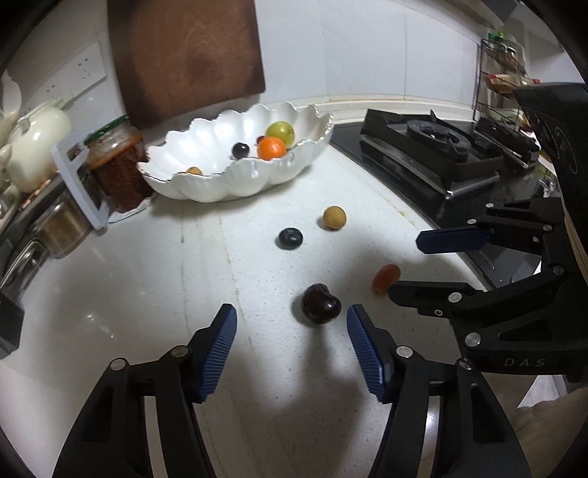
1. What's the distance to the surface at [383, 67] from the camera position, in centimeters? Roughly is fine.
The surface at [383, 67] sits about 40 centimeters away.
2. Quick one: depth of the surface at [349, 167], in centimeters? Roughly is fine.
Roughly 30 centimeters from the viewpoint.
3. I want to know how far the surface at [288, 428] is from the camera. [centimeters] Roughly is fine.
It's 11 centimeters away.
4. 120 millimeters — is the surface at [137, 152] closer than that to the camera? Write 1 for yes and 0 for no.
0
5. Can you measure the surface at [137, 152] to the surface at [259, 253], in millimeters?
254 millimeters or so.
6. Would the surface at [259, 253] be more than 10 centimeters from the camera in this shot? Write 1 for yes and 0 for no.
1
